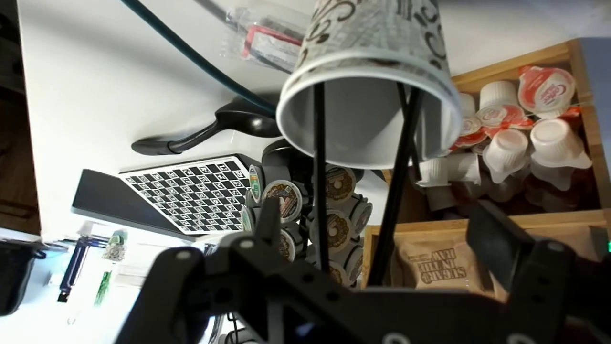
Do you think point (241,16) or the cup near (377,37) is closer to the camera?
the cup near (377,37)
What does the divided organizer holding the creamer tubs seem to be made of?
It seems to be made of wood.
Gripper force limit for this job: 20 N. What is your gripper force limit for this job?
The gripper force limit for this job is 20 N.
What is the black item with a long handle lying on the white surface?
A black plastic utensil, likely a scoop or spoon
delta depth point (36,197) vs point (171,128)? Roughly is fine.
1.65 metres
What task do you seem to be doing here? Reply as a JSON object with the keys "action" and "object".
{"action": "picking up or placing", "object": "paper cup"}
